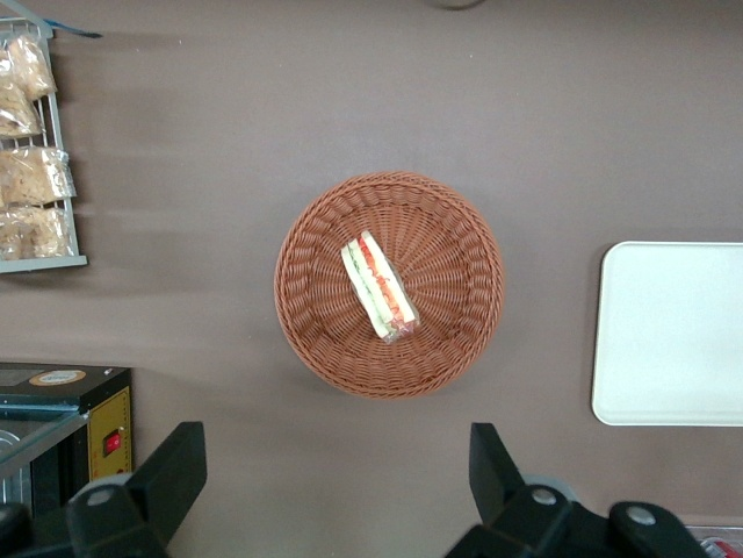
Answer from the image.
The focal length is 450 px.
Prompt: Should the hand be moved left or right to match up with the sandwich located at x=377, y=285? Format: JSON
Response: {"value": "right"}

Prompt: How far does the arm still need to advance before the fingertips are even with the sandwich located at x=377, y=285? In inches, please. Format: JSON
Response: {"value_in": 14.7}

